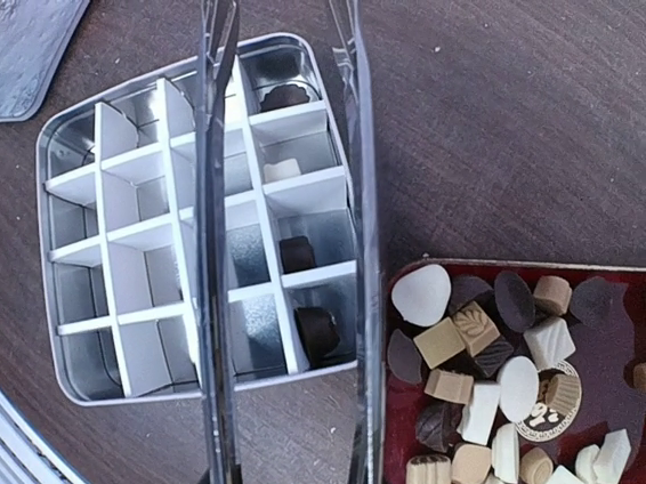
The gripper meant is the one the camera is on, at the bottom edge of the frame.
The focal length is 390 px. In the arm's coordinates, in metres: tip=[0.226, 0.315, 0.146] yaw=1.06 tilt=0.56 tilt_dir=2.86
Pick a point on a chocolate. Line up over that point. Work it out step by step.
Chocolate: pixel (436, 425)
Where the gripper would land: (323, 389)
Error right in the picture ≈ 0.063 m
Error up in the picture ≈ -0.017 m
Picture right, in the arm's axes = (cos(yaw), sin(yaw)) = (cos(1.06), sin(1.06)) = (0.489, 0.872)
Picture up, in the arm's axes = (-sin(yaw), cos(yaw)) = (-0.872, 0.489)
Move = error right × picture right + error up × picture up = 0.063 × (0.489, 0.872) + (-0.017) × (-0.872, 0.489) = (0.046, 0.047) m
New position = tip + move = (0.226, 0.315) + (0.046, 0.047) = (0.272, 0.362) m
Distance to move = √(0.046² + 0.047²) = 0.066 m
Lined up to begin with (within 0.02 m)? 0.066 ≥ 0.02, so no
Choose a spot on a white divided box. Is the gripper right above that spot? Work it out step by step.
White divided box: pixel (119, 234)
Where the gripper would land: (323, 389)
Error right in the picture ≈ -0.104 m
Error up in the picture ≈ 0.088 m
Picture right, in the arm's axes = (cos(yaw), sin(yaw)) = (cos(1.06), sin(1.06)) = (0.489, 0.872)
Picture up, in the arm's axes = (-sin(yaw), cos(yaw)) = (-0.872, 0.489)
Move = error right × picture right + error up × picture up = -0.104 × (0.489, 0.872) + 0.088 × (-0.872, 0.489) = (-0.128, -0.048) m
New position = tip + move = (0.226, 0.315) + (-0.128, -0.048) = (0.098, 0.267) m
Distance to move = √((-0.128)² + (-0.048)²) = 0.137 m
Lined up (within 0.02 m)? 0.137 ≥ 0.02, so no
